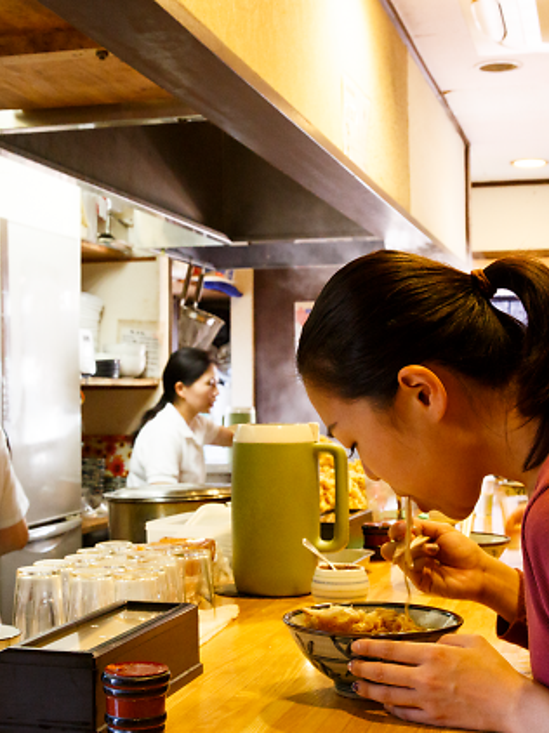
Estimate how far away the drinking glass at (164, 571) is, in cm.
160.5
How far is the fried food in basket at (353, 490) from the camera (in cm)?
279.3
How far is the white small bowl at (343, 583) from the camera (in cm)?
180.0
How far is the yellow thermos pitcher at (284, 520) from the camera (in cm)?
196.6
